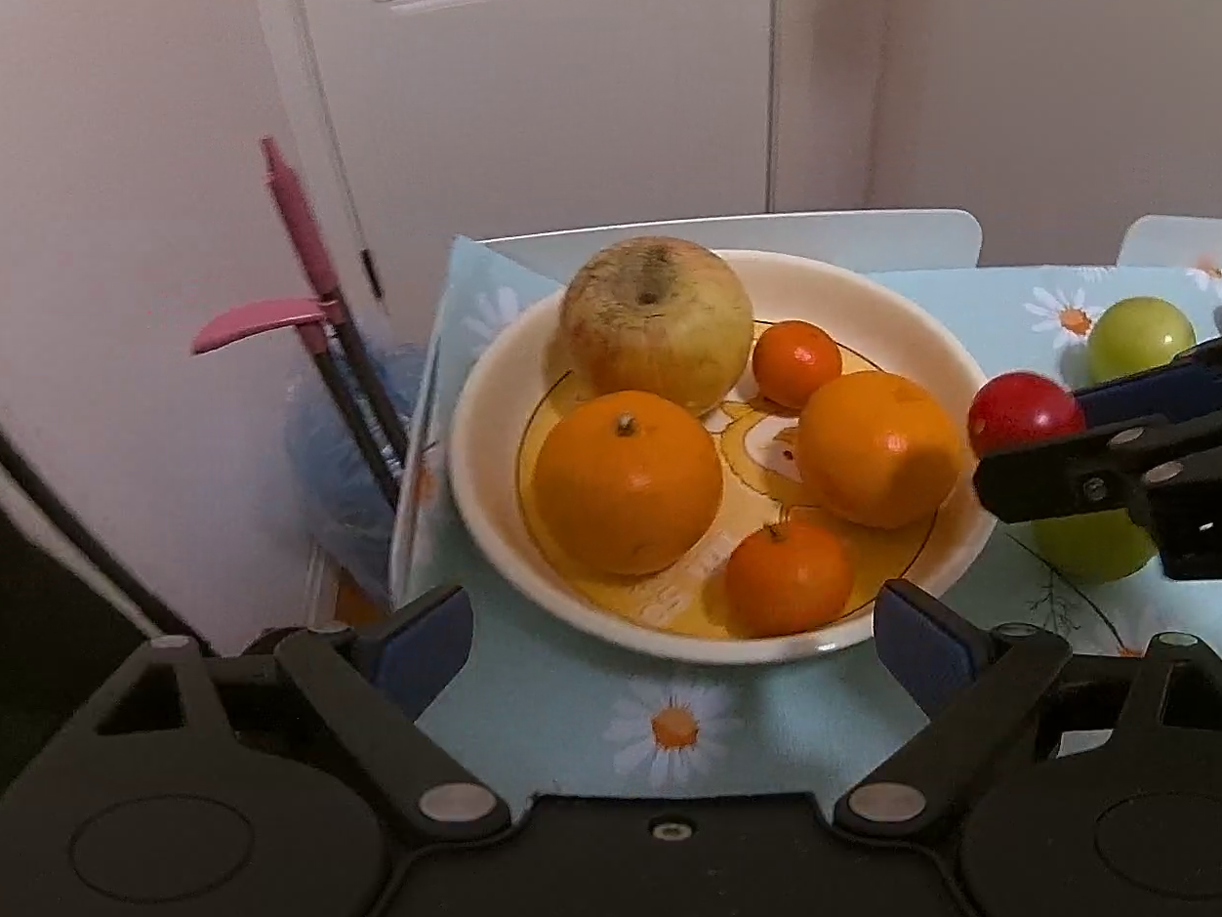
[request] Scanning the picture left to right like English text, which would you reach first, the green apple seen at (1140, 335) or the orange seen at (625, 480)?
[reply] The orange.
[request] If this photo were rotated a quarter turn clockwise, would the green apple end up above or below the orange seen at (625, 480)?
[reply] Below.
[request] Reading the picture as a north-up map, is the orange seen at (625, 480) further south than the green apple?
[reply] Yes.
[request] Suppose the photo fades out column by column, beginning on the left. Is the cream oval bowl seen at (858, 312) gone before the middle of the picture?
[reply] No.
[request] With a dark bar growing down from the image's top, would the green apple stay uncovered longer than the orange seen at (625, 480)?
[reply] No.
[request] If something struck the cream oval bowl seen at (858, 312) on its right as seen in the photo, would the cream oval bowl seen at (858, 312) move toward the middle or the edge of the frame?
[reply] The middle.
